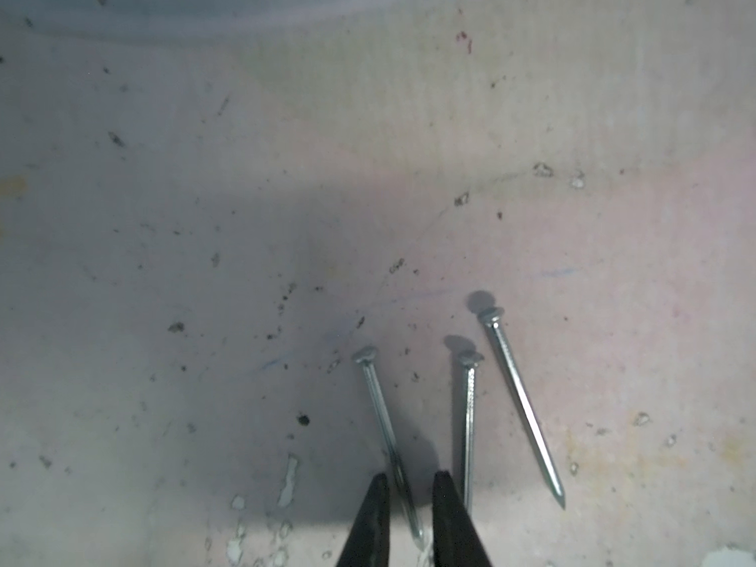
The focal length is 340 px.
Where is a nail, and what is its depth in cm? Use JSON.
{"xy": [489, 318], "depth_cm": 8.6}
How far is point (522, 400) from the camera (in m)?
0.092
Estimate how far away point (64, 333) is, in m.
0.089
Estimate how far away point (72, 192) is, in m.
0.084
